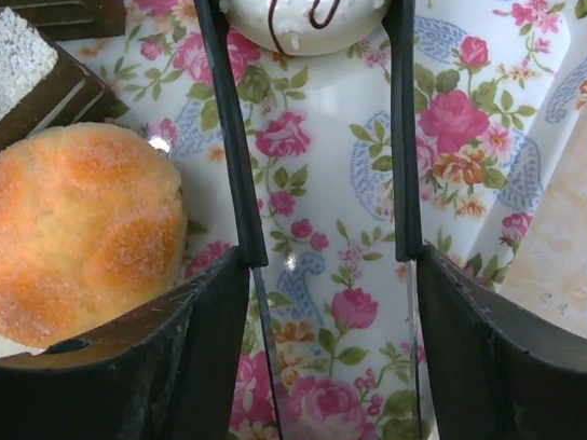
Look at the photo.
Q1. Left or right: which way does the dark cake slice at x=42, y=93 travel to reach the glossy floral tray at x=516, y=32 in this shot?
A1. right

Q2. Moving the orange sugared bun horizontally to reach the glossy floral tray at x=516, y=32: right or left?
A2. right

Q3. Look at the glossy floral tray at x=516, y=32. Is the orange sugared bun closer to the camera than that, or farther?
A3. closer

